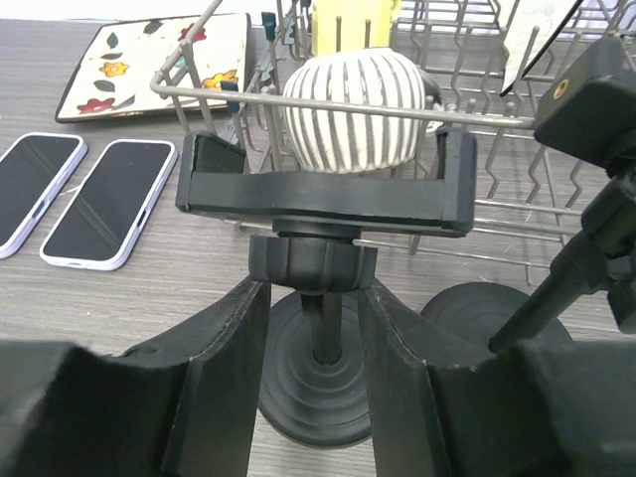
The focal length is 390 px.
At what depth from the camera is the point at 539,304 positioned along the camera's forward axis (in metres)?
0.193

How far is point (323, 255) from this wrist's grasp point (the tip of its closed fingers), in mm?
57

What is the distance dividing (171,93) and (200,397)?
0.169 meters

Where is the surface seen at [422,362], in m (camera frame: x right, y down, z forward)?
(0.018, 0.021, 0.066)

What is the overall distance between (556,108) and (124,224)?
1.068 ft

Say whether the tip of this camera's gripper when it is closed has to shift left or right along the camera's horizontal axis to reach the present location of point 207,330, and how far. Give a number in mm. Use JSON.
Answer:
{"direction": "left", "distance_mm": 23}

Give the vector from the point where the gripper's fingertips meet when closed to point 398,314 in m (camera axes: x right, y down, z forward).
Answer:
(0.023, 0.002, -0.049)

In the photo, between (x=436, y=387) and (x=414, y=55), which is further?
(x=414, y=55)

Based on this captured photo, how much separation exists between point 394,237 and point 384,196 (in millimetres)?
251

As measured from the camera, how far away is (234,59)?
0.476 m

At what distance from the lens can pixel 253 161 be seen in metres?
0.393

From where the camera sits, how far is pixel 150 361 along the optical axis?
0.211ft

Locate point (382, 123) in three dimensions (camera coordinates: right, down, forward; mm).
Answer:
(39, -71, 243)

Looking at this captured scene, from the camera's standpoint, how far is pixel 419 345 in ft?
0.262

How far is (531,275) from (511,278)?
16 millimetres

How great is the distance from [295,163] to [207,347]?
0.327m

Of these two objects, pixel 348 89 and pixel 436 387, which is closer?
pixel 436 387

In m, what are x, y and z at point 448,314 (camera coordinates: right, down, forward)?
(0.092, 0.054, 0.276)

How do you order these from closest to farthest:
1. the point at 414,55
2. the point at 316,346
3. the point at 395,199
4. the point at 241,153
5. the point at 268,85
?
the point at 395,199 < the point at 241,153 < the point at 316,346 < the point at 268,85 < the point at 414,55

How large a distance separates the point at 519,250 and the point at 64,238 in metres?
0.386

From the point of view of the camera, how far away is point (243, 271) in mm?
319

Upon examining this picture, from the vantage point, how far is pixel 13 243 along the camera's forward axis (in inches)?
13.12

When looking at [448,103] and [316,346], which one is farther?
[448,103]

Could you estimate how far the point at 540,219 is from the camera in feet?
1.103

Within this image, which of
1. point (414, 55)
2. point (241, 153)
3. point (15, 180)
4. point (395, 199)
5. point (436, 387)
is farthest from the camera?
point (414, 55)

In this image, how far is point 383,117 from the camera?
0.793 feet

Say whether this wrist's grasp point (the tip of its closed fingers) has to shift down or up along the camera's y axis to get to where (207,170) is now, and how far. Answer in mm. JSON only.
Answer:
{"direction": "up", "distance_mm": 36}
